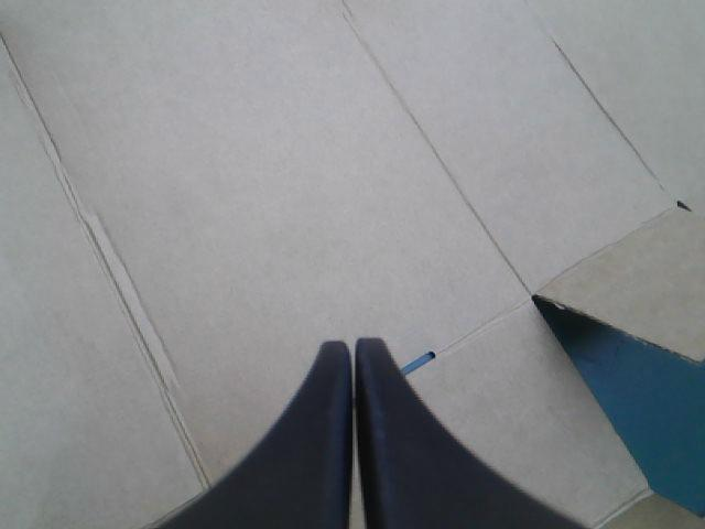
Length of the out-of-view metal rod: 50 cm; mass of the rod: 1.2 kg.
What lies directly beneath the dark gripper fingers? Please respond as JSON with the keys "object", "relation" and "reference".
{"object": "cardboard", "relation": "under", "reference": "gripper fingers"}
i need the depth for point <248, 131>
Roughly 29.7 centimeters.
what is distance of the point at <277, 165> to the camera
The point at <277, 165> sits about 29.3 centimeters away.
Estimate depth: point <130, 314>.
About 26.2 centimeters from the camera.
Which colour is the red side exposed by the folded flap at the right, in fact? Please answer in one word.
Blue
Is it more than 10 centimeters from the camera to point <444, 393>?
yes
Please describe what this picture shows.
The picture shows a creased, pale cardboard surface with a folded flap revealing a blue side, viewed from above a pair of dark gripper fingers.
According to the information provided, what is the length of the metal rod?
50 cm
